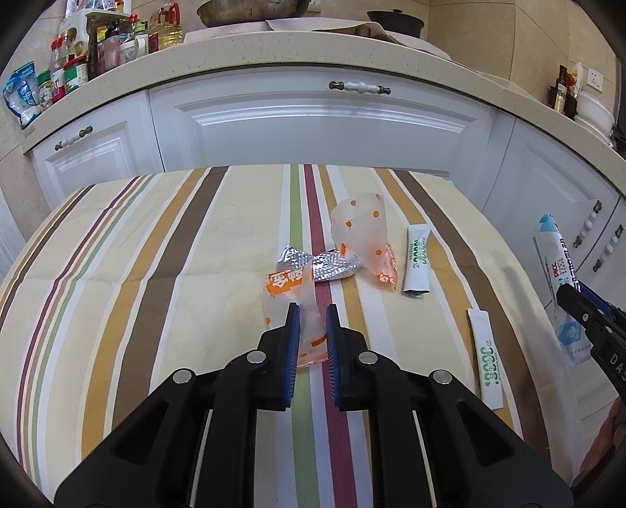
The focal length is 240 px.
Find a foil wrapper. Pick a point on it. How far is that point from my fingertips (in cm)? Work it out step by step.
Where the fingertips would meet: pixel (313, 315), depth ≈ 13.1 cm
Foil wrapper: pixel (331, 265), depth ≈ 18.0 cm
Forward = object depth - fingertip depth = 18.0 - 13.1 = 4.9 cm
Right of the fingertips ≈ 1.3 cm
Down from the fingertips ≈ -2.5 cm
Total distance = sqrt(forward^2 + right^2 + down^2) = sqrt(4.9^2 + 1.3^2 + (-2.5)^2) = 5.7 cm
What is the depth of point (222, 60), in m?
0.275
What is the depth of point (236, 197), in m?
0.273
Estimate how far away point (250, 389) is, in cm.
6.3
